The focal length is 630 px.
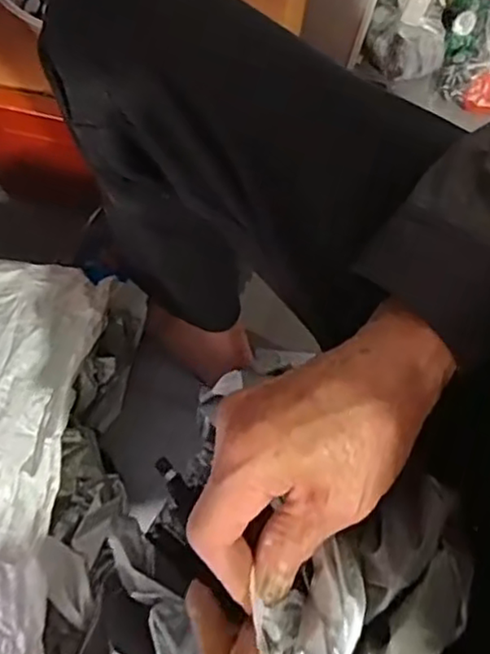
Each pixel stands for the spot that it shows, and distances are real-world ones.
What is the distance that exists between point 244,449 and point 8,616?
15.51 inches

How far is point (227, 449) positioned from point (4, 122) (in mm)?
516

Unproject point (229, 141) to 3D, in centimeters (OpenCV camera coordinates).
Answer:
(-1.0, -11.5, 37.0)

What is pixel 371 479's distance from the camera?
0.29 metres

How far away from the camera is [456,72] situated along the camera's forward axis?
921mm

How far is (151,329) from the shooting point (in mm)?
802

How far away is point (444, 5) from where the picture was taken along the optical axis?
0.95m

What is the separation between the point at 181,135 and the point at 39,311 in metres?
0.33

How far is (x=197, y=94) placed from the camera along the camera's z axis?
1.195 feet

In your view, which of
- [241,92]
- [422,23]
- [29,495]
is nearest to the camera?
[241,92]

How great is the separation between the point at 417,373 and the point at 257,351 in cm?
56.3

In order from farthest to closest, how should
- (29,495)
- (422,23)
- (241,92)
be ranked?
(422,23), (29,495), (241,92)

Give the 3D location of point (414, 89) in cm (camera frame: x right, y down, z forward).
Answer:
(26.7, -37.4, 93.7)

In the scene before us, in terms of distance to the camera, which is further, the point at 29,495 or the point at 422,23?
the point at 422,23

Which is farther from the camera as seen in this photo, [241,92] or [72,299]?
[72,299]

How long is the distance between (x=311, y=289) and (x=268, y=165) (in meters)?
0.08

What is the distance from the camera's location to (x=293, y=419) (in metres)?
0.28

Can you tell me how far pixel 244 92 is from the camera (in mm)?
370

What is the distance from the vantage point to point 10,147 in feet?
2.36

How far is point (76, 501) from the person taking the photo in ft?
2.29

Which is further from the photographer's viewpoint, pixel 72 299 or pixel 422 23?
pixel 422 23

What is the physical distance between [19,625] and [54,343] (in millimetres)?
232

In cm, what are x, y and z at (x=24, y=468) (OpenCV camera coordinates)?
(-19.5, 11.8, 59.8)
